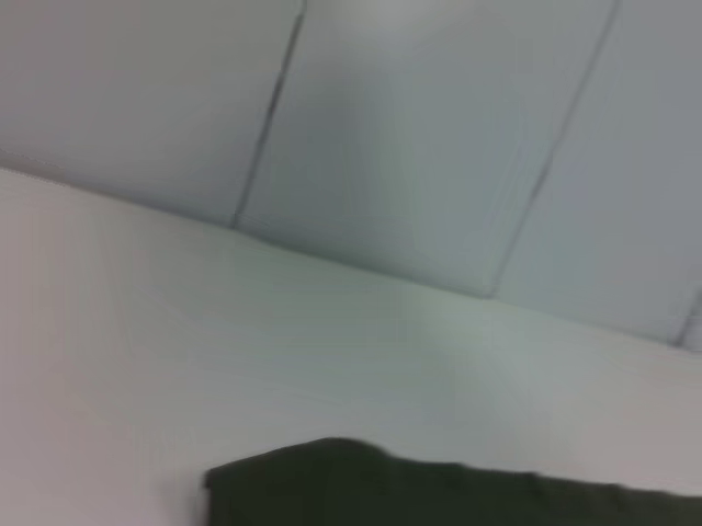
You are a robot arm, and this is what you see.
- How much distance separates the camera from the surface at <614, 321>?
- 107.7 cm
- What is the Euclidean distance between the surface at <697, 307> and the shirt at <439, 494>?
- 83.6 cm
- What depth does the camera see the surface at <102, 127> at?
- 76.1 cm
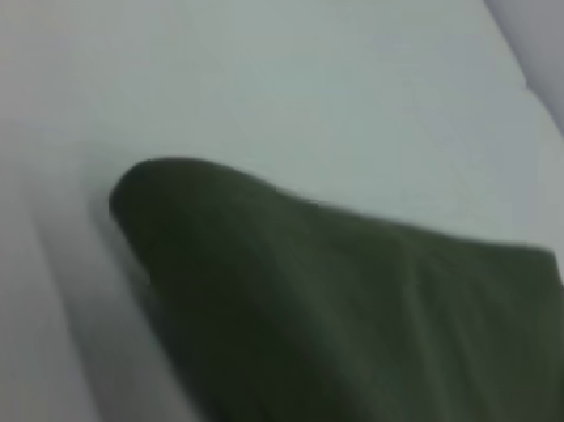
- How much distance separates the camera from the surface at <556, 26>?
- 77.5 cm
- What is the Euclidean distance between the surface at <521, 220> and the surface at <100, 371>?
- 39.7 cm
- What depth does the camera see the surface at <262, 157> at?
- 33.2 cm
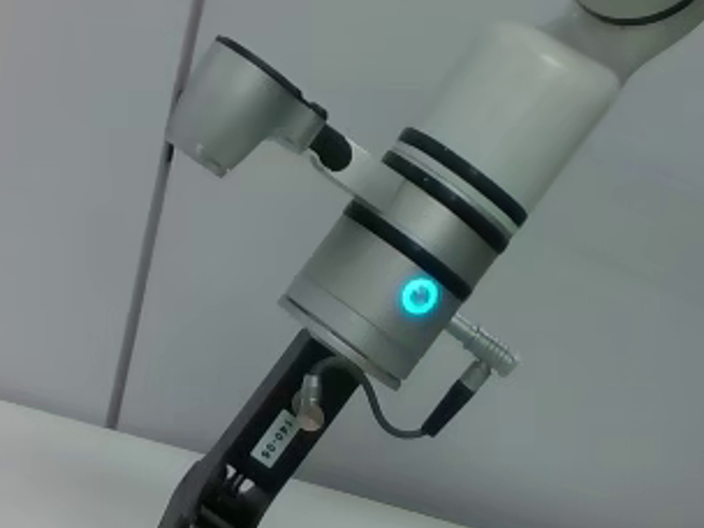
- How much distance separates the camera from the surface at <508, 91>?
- 49.4 cm
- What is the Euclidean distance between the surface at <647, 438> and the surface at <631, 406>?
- 2.1 cm
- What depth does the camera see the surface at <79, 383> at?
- 81.7 cm
